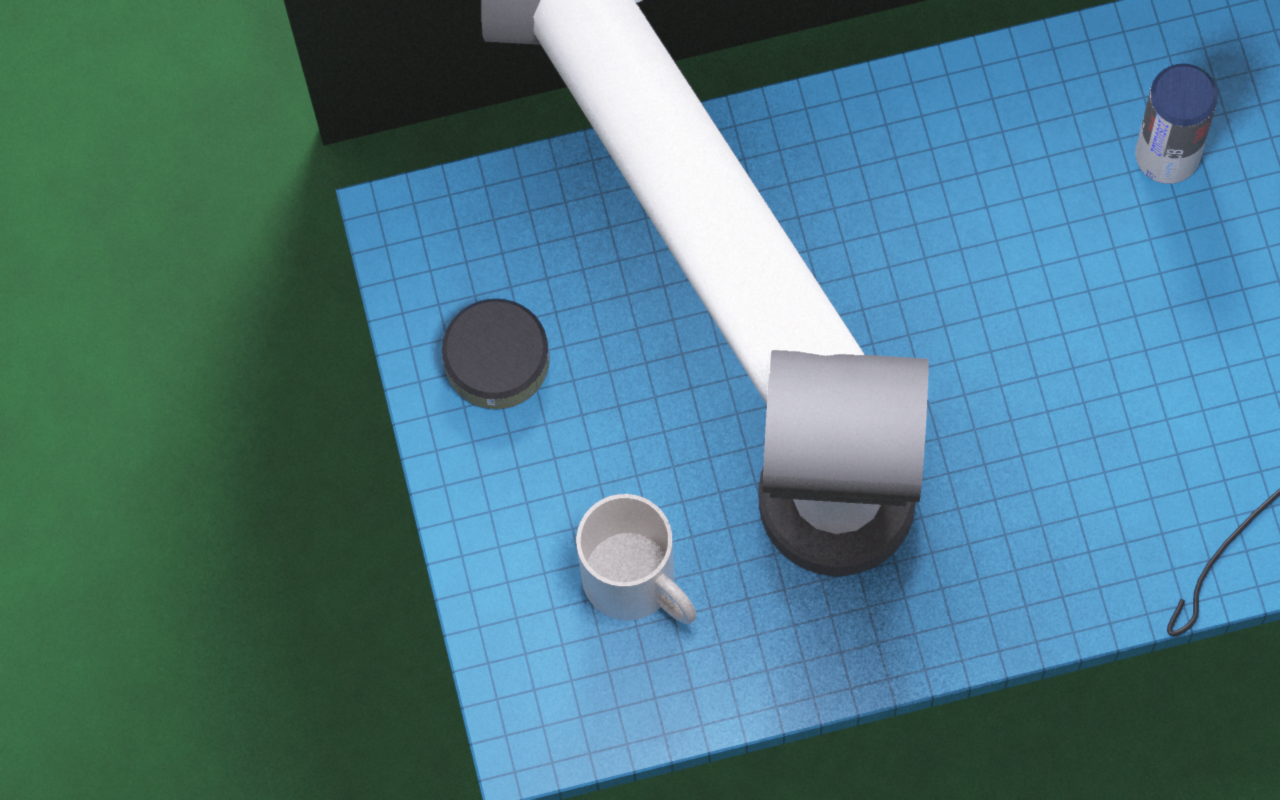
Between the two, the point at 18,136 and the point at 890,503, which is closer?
the point at 890,503

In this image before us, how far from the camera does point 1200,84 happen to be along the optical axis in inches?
122.92

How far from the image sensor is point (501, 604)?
3145 mm

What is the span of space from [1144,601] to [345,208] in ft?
2.368

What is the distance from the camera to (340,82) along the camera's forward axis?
392.6cm

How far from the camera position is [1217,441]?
3171 millimetres

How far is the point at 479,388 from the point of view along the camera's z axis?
316.4cm

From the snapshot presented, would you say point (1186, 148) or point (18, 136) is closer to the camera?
point (1186, 148)

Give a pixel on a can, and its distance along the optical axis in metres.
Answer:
[1176, 123], 3.116 metres

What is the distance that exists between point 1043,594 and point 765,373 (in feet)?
1.954

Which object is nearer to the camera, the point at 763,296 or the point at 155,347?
the point at 763,296

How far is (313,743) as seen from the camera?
12.703ft

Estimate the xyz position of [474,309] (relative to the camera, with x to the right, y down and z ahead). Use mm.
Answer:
(-133, -72, 3185)

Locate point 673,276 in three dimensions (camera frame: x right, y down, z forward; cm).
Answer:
(2.7, -10.0, 322.6)

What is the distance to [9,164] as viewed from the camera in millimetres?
4067

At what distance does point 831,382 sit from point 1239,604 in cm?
68.0

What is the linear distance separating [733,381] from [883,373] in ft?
2.053

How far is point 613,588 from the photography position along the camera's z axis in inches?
120.13
